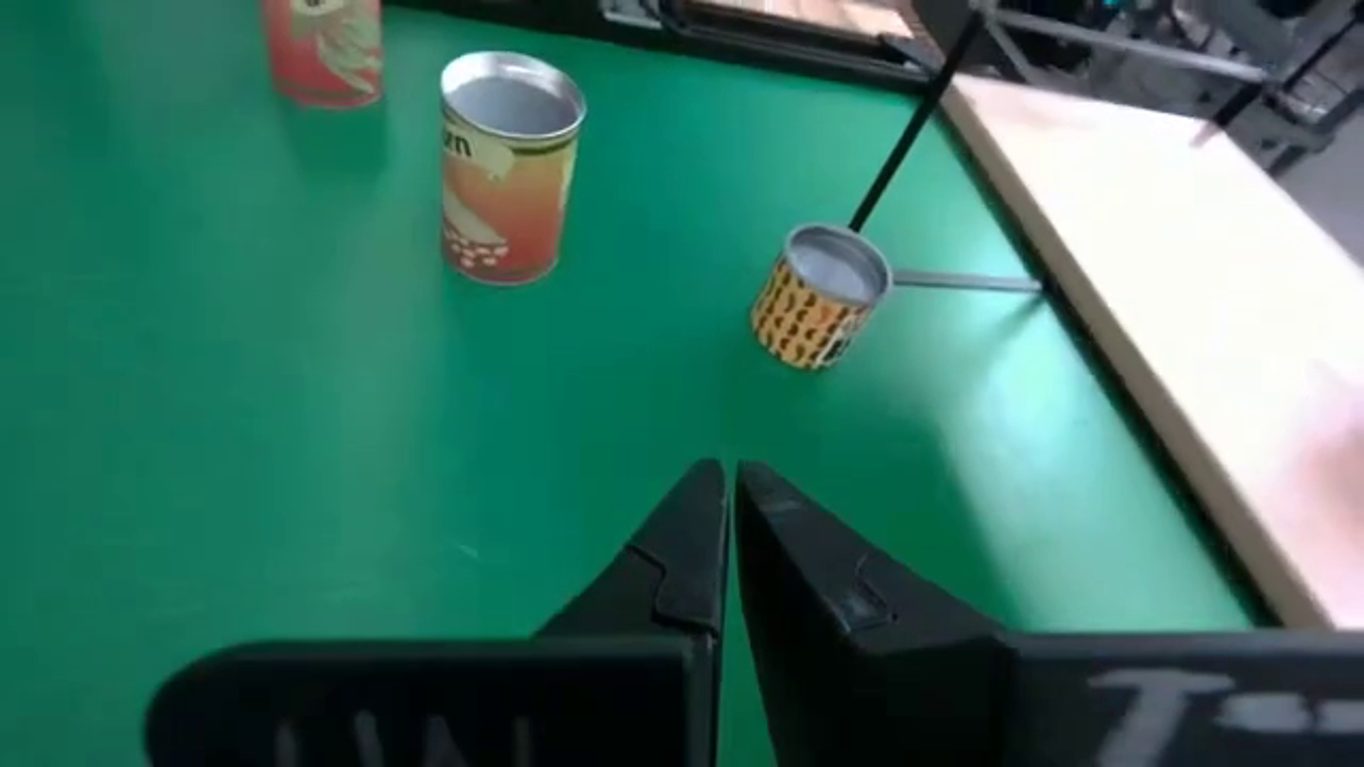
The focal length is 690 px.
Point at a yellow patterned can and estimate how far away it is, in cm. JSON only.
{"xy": [825, 286], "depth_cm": 37.9}
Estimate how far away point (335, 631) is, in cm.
26.0
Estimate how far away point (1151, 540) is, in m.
0.400
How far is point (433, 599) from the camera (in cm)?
27.6
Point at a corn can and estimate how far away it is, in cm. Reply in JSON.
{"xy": [514, 105], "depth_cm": 34.6}
